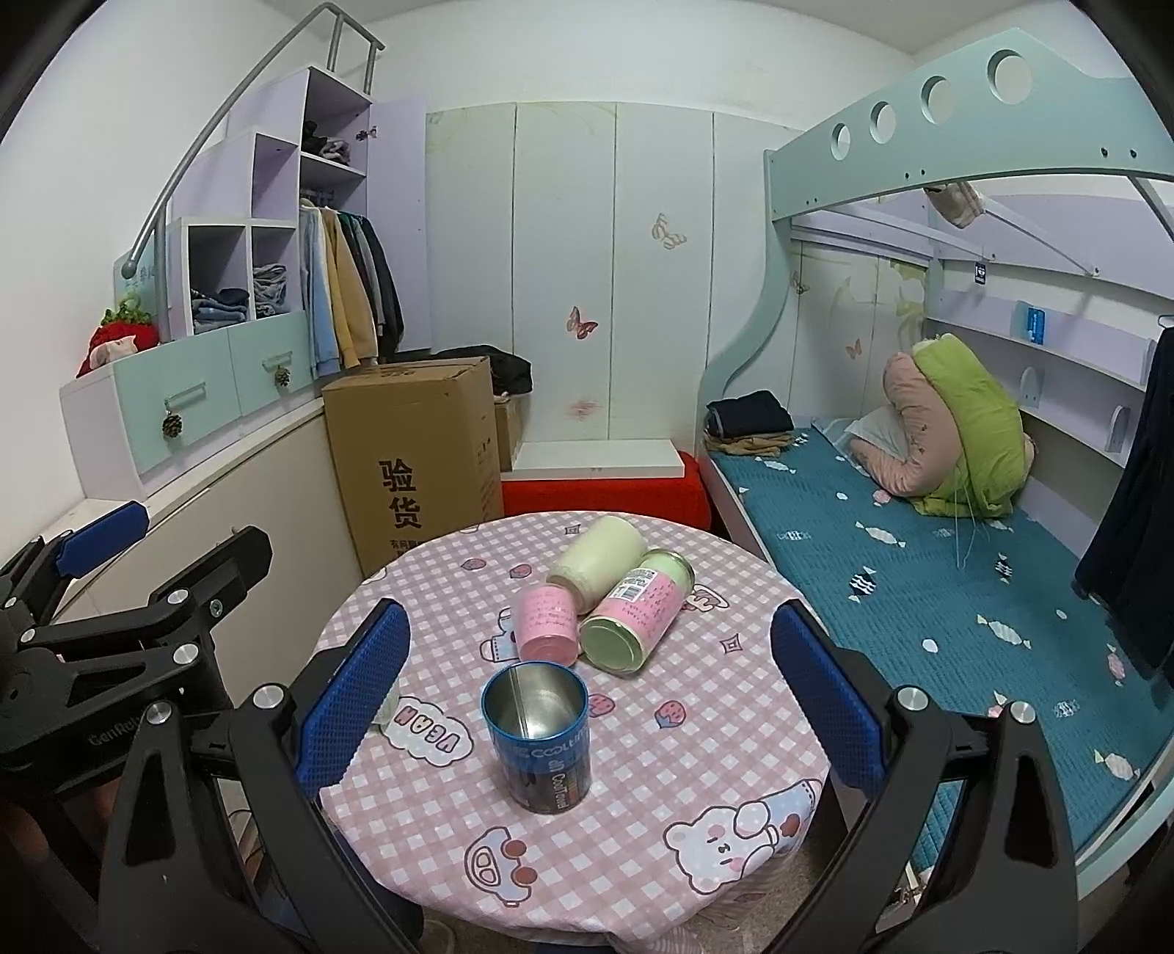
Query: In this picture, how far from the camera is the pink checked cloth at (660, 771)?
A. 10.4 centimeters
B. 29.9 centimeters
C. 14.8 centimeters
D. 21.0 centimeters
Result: B. 29.9 centimeters
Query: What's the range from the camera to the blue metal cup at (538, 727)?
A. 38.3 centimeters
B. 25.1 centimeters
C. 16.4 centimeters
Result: B. 25.1 centimeters
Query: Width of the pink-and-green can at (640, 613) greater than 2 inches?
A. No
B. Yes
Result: B. Yes
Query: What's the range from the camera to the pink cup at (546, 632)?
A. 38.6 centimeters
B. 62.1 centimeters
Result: A. 38.6 centimeters
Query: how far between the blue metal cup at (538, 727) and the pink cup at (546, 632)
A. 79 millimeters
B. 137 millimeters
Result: B. 137 millimeters
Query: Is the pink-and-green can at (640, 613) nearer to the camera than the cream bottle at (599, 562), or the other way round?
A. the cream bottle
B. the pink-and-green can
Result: B. the pink-and-green can
